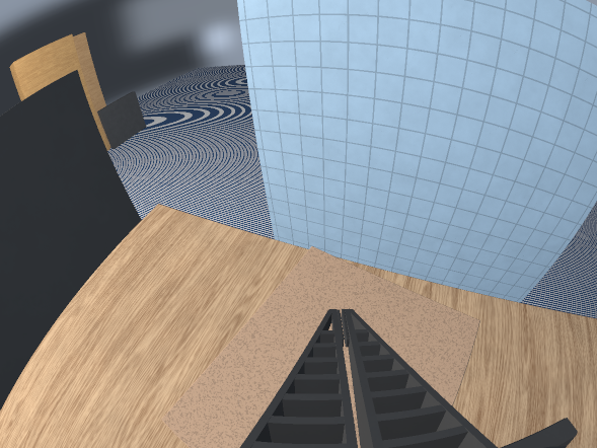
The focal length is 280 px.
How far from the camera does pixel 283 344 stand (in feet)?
0.718

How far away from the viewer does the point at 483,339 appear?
9.40 inches

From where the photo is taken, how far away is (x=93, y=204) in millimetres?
440

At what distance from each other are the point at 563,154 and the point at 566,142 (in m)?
0.029

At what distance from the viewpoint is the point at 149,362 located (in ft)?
0.827

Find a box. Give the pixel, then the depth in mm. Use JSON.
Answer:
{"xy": [287, 333], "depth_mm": 225}

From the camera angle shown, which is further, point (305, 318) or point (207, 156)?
point (207, 156)

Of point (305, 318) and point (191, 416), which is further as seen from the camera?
point (305, 318)

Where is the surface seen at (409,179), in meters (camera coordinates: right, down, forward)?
(0.260, -0.103, 0.609)

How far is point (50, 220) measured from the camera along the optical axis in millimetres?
354

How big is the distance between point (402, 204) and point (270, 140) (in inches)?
14.91

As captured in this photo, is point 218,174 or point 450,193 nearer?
point 450,193

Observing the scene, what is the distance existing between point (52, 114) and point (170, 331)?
1.317ft

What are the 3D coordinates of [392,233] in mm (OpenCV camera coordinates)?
(262, 27, 744)

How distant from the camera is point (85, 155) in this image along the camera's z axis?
1.303 feet

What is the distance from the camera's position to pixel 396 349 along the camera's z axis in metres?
0.205

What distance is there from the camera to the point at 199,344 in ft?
0.883

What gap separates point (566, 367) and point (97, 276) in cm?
63.8
